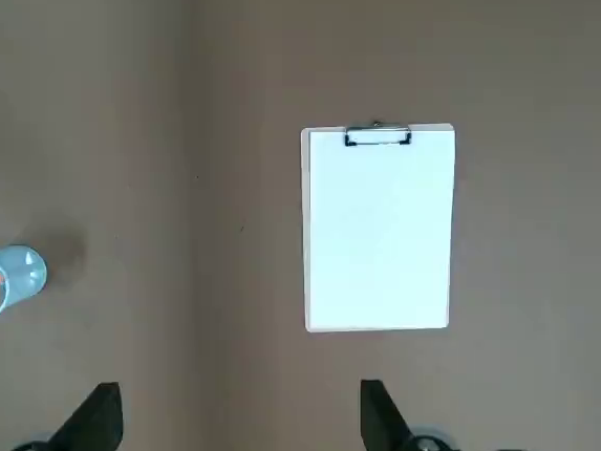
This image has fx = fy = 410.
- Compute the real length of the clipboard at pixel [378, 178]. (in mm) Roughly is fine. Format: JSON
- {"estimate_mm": 314}
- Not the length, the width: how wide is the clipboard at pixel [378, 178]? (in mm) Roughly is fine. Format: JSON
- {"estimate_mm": 222}
